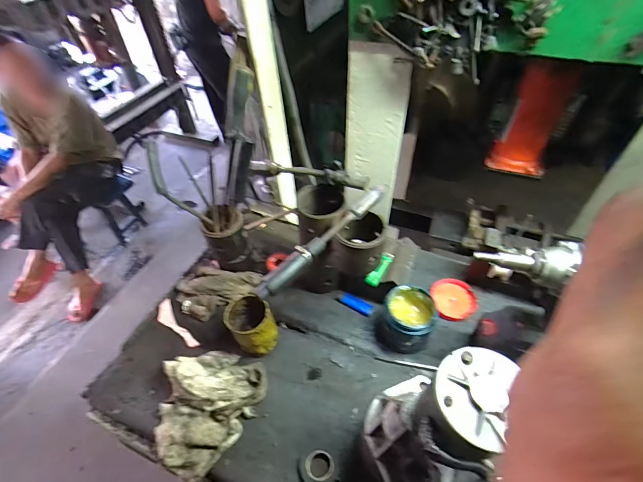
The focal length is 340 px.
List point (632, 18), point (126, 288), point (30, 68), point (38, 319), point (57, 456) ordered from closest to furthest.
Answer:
point (632, 18) < point (57, 456) < point (30, 68) < point (126, 288) < point (38, 319)

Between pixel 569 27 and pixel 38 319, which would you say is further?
pixel 38 319

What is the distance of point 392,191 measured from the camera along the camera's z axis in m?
0.890

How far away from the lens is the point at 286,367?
0.644 metres

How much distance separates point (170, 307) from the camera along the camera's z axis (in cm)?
72.1

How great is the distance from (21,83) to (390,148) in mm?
1908

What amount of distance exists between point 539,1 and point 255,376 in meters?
0.741

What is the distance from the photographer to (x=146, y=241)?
2.581m

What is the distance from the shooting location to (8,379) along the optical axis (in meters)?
1.813

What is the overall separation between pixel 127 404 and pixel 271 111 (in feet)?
1.949

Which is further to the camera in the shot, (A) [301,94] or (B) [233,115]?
(A) [301,94]

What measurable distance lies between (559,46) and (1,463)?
2.191 meters

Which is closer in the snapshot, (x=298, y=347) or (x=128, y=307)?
(x=298, y=347)

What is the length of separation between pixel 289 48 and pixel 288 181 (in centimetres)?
180.2

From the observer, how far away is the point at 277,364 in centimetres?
64.9

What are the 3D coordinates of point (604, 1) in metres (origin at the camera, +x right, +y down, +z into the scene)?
(0.405, -0.343, 0.483)

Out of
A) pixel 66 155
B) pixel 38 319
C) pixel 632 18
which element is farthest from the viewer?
pixel 38 319

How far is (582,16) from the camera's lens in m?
0.508

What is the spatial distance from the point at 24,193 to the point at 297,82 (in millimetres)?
1622

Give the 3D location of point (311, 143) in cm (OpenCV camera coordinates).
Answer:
(-7.3, -70.0, 242.7)

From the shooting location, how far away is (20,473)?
1.304 meters

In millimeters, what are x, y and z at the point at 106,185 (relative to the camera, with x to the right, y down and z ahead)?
(-1345, -349, 2112)

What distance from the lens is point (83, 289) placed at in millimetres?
2014
